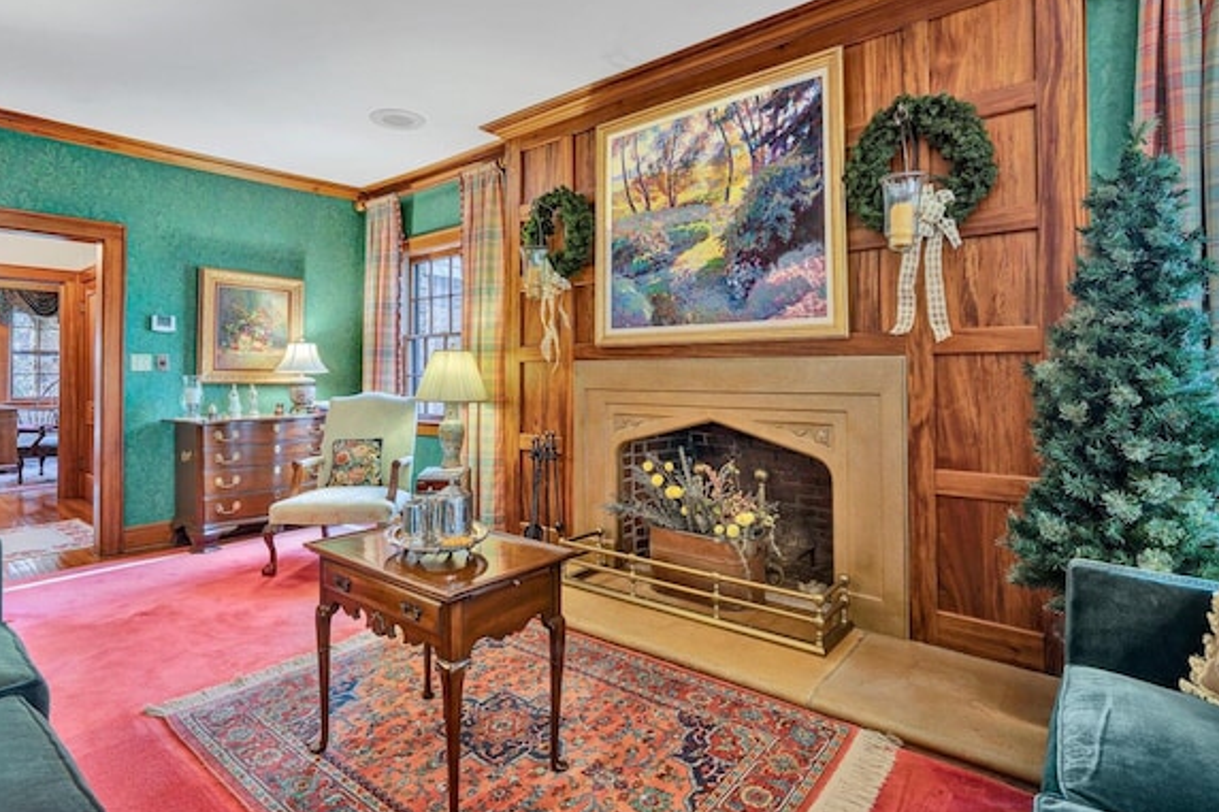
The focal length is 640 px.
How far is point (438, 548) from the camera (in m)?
1.91
